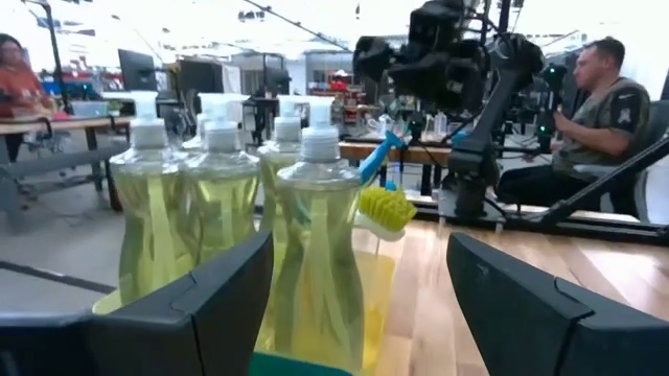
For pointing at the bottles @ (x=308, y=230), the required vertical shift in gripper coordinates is down.
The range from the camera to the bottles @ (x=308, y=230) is 24.8 centimeters.
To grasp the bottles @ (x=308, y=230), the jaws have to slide left.
